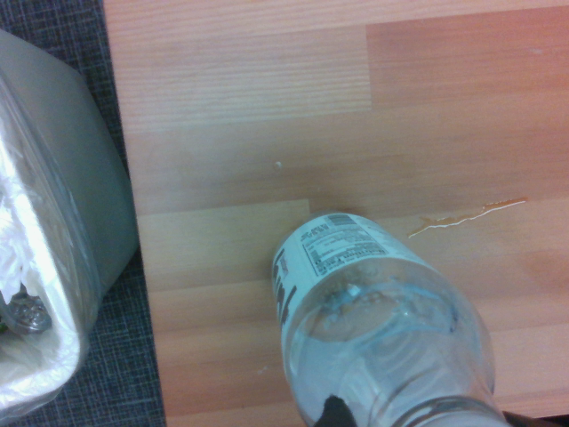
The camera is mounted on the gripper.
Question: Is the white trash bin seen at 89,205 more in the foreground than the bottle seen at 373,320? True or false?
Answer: False.

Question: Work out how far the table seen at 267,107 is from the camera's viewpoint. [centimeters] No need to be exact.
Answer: 29 cm or so.

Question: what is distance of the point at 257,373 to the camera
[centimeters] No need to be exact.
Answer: About 31 cm.

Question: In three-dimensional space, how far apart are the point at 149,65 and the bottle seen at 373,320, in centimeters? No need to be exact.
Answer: That's roughly 19 cm.

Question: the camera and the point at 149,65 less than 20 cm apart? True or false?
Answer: False.

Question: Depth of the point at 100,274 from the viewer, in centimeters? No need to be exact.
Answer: 48 cm or so.

